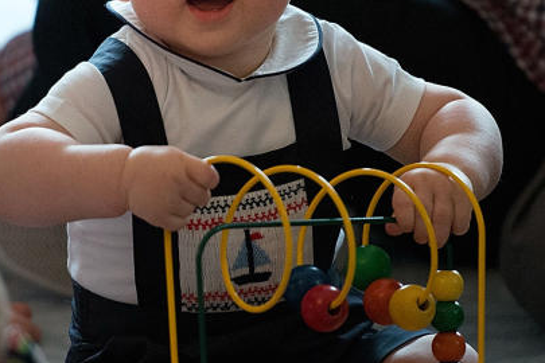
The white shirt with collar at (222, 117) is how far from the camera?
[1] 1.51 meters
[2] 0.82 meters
1
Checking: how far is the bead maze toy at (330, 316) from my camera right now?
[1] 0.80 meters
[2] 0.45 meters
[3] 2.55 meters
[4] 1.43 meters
4
